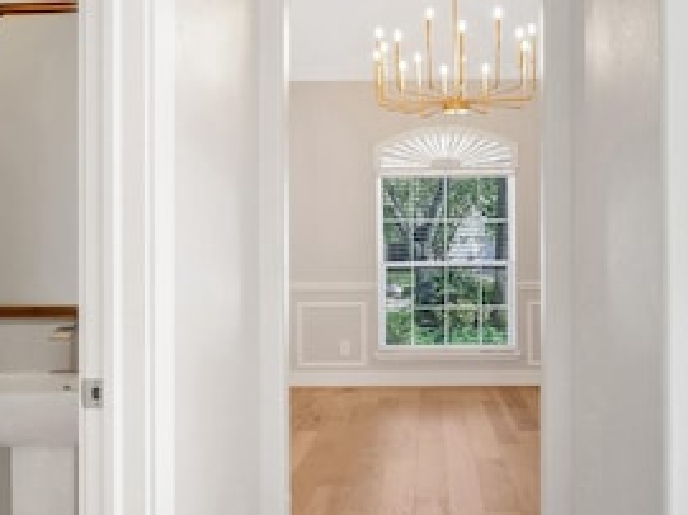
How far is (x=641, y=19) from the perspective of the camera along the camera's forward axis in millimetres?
1841

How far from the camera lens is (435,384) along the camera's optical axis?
7381 mm

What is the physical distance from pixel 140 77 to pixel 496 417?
479cm

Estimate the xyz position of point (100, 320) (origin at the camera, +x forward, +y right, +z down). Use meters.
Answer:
(1.74, -0.47, 0.12)

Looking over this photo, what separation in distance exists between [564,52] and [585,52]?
228 millimetres

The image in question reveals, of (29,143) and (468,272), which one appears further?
(468,272)

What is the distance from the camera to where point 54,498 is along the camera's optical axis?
2.48 metres

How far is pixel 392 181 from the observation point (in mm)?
7530

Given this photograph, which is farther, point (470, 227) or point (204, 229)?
point (470, 227)

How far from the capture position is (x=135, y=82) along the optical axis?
5.78ft

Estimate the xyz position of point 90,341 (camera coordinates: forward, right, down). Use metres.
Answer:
(1.75, -0.49, 0.16)

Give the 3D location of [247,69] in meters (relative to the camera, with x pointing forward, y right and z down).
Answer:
(2.70, -0.29, -0.58)

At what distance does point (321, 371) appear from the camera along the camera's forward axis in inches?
295

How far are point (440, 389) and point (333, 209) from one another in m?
1.79

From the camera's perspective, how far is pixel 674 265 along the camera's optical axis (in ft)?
5.48

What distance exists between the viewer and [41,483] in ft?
8.13

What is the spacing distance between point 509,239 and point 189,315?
5746mm

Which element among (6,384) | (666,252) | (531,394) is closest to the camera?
(666,252)

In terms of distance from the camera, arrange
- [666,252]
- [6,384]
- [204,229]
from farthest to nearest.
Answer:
[6,384] → [204,229] → [666,252]

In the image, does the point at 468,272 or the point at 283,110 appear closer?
the point at 283,110

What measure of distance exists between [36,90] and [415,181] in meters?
4.92

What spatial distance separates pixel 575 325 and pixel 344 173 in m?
4.92

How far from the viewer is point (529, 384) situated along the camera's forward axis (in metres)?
7.26
